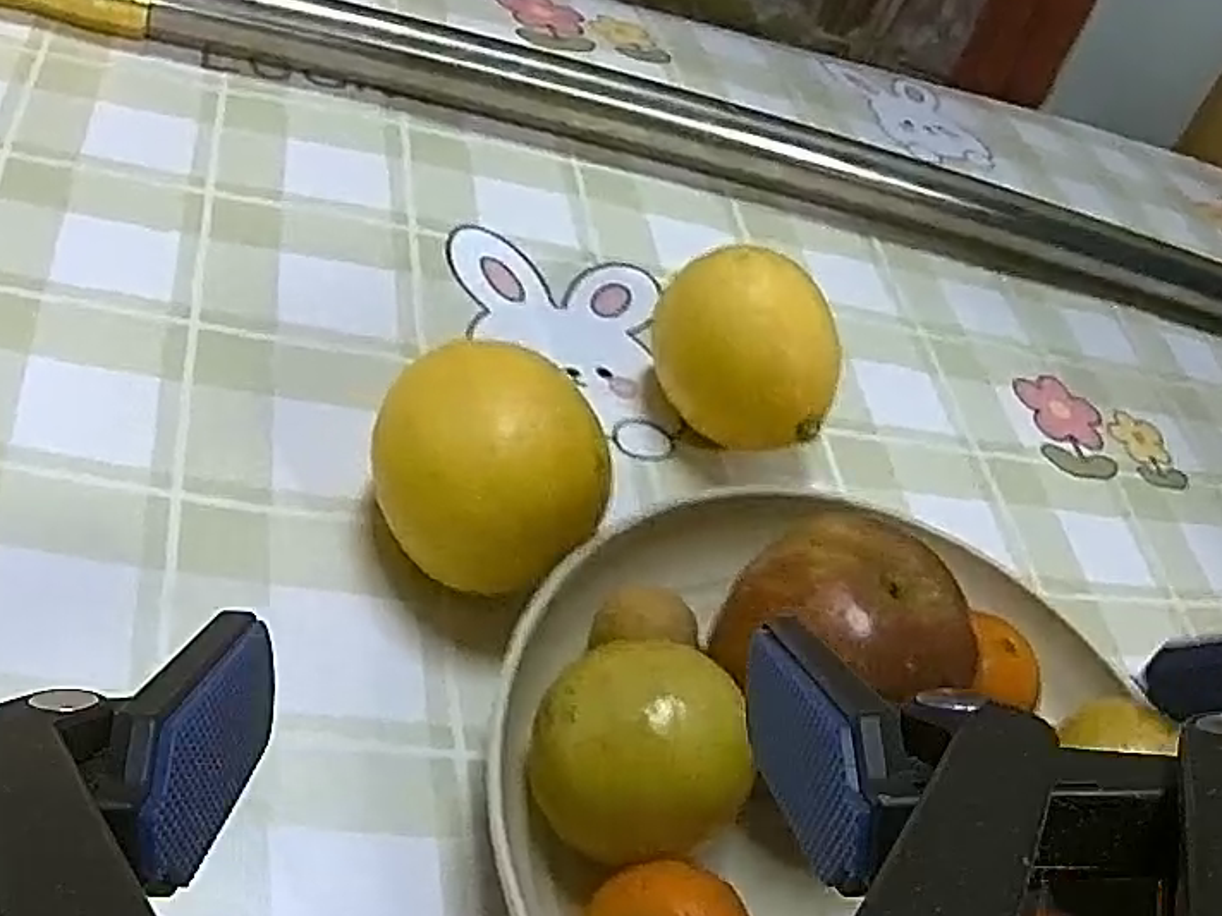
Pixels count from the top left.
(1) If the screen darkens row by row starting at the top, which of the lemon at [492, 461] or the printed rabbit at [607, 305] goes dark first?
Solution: The printed rabbit.
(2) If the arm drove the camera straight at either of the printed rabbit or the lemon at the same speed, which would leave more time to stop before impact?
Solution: The printed rabbit.
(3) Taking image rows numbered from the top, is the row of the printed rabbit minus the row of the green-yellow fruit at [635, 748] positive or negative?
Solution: Negative.
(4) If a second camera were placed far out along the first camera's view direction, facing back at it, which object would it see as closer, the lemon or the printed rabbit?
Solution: The printed rabbit.
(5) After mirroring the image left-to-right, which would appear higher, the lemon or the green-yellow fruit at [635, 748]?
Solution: The lemon.
